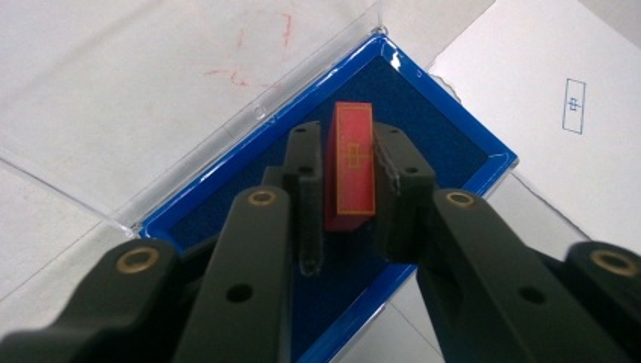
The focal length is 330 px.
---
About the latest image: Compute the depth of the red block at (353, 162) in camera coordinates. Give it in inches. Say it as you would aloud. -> Four inches.
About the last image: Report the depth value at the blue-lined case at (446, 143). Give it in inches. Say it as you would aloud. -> Five inches.
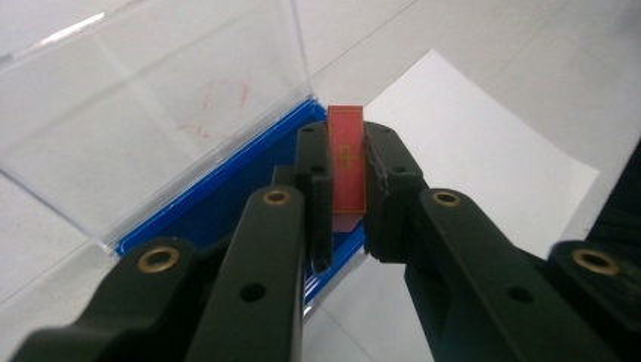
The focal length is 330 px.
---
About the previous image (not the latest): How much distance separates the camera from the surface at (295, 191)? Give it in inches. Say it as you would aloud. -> Three inches.
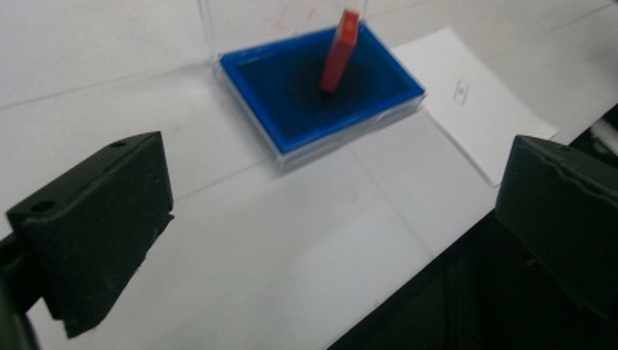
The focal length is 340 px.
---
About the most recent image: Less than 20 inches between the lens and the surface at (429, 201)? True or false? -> True.
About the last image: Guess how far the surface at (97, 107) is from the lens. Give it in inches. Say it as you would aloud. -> Eight inches.
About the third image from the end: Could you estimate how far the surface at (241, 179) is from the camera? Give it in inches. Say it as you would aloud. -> Five inches.
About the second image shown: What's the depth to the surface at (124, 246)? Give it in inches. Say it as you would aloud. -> Six inches.
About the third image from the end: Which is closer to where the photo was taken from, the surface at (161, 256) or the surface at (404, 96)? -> The surface at (161, 256).
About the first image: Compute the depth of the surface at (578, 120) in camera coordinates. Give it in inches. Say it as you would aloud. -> Six inches.
